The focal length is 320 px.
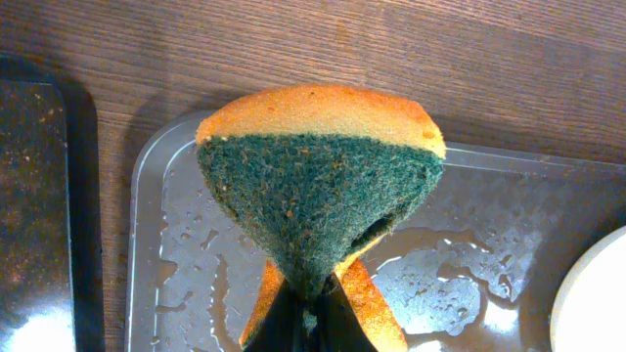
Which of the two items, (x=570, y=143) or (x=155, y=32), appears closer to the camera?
(x=155, y=32)

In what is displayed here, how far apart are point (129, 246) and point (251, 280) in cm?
7.9

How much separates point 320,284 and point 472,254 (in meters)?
0.194

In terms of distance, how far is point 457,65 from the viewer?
8.34 inches

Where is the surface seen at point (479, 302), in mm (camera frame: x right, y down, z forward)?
(126, 96, 240)

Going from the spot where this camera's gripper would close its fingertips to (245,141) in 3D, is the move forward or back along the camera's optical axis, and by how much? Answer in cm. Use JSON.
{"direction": "back", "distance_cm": 1.8}

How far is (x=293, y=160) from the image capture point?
76mm

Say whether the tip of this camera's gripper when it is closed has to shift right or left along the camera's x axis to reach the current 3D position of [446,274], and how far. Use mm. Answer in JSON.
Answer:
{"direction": "right", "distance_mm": 98}

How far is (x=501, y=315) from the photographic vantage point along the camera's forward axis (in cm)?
24.4

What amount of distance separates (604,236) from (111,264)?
0.360 metres

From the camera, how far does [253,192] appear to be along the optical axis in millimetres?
79

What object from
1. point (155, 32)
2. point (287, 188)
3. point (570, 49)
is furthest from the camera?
point (570, 49)

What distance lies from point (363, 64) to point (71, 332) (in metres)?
0.259

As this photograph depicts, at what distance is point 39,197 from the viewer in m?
0.193

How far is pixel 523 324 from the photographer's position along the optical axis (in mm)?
247

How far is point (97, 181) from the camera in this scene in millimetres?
194

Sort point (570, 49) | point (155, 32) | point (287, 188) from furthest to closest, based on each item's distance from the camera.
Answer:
point (570, 49)
point (155, 32)
point (287, 188)

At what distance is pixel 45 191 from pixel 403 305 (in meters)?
0.249

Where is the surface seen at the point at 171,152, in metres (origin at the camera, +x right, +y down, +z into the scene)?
(-0.088, -0.015, 0.196)

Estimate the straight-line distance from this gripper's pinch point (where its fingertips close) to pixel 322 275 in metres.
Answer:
0.018

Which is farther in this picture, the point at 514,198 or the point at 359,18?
the point at 514,198

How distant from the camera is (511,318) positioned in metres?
0.245

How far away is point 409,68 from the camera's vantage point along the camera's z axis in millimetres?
209

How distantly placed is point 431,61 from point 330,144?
0.552 feet

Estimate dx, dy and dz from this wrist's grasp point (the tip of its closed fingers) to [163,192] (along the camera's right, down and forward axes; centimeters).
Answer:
(-9.4, -2.4, 10.5)

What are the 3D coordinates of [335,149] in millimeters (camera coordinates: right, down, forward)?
(5, -7, 75)

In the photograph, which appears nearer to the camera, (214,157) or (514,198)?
(214,157)
